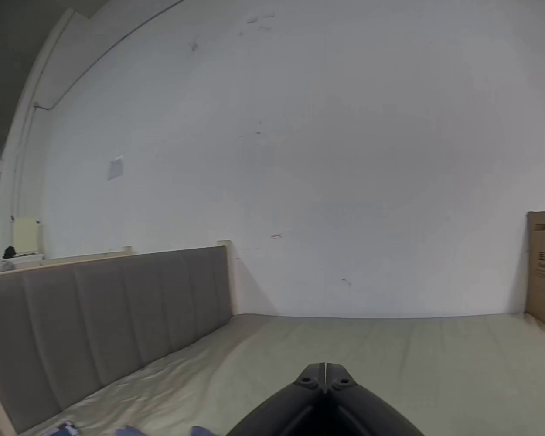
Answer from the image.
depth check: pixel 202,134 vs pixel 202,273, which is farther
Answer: pixel 202,134
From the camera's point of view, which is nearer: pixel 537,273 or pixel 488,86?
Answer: pixel 537,273
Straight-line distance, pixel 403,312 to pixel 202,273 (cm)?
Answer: 91.8 cm
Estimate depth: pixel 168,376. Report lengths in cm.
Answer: 59.0 cm
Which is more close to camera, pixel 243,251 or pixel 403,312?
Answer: pixel 403,312
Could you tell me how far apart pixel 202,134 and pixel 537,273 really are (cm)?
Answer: 190.3 cm
